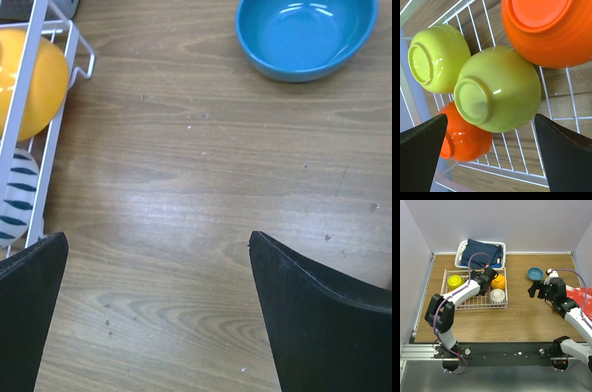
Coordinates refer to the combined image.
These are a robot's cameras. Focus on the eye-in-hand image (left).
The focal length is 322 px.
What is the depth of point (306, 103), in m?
0.31
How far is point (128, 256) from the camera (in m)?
0.33
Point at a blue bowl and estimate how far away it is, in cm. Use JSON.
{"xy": [307, 36], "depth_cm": 31.1}
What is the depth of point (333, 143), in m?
0.30
